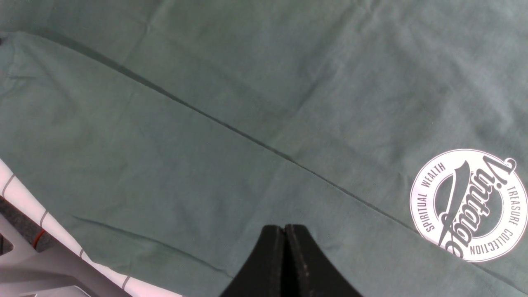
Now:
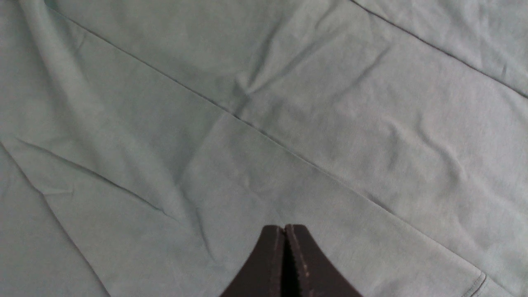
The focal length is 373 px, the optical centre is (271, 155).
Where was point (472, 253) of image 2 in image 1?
out of view
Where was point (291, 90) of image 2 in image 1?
out of view
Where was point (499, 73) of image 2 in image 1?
out of view
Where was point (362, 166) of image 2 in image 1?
[506, 72]
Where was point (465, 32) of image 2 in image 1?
out of view
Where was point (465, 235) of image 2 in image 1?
out of view
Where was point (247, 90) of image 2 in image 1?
out of view
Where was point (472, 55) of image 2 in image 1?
out of view
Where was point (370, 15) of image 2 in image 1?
out of view
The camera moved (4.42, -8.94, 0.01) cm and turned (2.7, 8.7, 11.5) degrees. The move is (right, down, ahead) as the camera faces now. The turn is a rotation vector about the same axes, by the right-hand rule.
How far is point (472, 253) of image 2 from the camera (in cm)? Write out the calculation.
Match in image 1: out of view, so can't triangulate
Depth ≈ 30.2 cm
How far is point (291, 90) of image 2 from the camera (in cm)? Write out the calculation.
Match in image 1: out of view, so can't triangulate
Depth ≈ 32.8 cm
